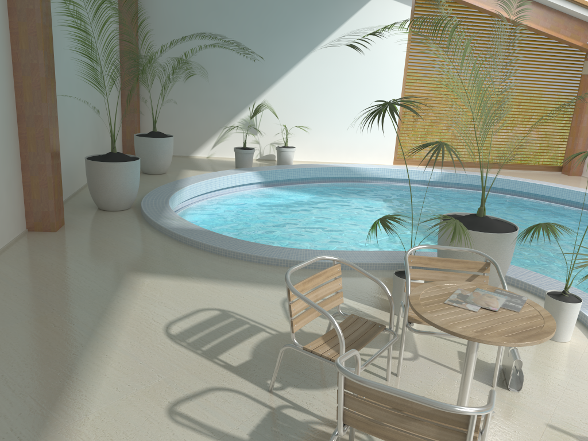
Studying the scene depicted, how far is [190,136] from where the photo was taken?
34.7 feet

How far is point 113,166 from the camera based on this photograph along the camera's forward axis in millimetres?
6125

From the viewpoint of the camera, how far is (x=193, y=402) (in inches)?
112

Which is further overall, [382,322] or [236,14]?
[236,14]

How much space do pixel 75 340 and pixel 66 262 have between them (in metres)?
1.52

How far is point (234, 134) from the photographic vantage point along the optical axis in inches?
419

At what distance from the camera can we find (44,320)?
3624 mm

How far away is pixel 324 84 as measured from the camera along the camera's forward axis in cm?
1057

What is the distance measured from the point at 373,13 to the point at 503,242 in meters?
7.48

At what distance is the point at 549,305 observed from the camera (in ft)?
12.4

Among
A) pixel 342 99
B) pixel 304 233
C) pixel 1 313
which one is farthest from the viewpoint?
pixel 342 99

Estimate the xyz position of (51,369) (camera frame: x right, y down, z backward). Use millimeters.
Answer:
(-1457, 895, -3058)

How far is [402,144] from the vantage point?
62.4 ft

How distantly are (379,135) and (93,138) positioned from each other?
586 cm

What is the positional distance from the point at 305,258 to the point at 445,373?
1.98 metres

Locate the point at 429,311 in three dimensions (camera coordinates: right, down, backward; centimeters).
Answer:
(66, 45, -249)

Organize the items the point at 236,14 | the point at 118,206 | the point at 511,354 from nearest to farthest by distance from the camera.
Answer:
1. the point at 511,354
2. the point at 118,206
3. the point at 236,14

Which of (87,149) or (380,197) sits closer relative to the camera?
(87,149)

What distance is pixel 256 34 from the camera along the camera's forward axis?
33.3 feet

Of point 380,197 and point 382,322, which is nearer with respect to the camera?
point 382,322

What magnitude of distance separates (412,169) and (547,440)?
8166 mm

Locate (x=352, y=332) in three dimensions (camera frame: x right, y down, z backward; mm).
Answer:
(343, 658, -3000)

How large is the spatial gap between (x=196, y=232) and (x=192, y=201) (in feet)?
8.76
